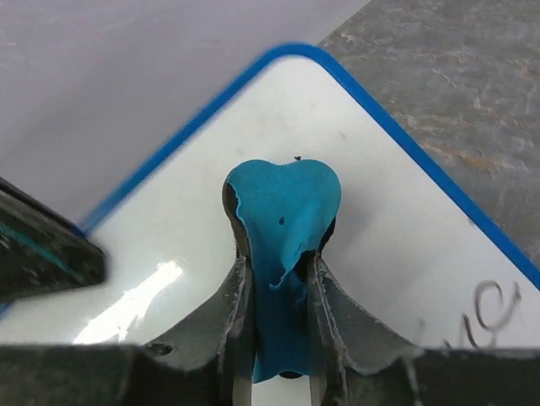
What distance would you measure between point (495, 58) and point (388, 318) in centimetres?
26.6

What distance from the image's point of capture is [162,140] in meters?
0.520

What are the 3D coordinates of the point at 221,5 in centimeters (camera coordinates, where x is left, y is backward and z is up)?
(5.0, -46.9, 20.9)

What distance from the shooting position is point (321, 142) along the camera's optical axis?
167mm

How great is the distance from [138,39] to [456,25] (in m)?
0.306

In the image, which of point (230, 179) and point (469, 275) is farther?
point (469, 275)

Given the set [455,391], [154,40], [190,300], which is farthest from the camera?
[154,40]

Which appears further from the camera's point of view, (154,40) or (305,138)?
(154,40)

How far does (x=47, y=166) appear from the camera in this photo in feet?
1.598

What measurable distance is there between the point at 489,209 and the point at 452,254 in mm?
122

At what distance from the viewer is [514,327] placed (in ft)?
0.540

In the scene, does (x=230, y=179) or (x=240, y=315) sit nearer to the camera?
(x=240, y=315)

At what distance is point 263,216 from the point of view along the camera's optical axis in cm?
13.6

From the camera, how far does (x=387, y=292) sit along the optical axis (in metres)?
0.163

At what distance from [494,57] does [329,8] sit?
214 mm

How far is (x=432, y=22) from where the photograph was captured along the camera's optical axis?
392mm

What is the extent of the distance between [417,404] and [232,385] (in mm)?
40

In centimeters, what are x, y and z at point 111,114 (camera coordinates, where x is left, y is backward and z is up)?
(17.3, -48.4, 9.6)

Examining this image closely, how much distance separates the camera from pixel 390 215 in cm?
16.6

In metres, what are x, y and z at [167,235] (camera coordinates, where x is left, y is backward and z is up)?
(0.037, -0.160, -0.012)

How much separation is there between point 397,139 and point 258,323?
9.1 cm

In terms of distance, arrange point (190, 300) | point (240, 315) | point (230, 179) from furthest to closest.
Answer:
point (190, 300) > point (230, 179) > point (240, 315)

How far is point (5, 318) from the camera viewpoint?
0.510 ft
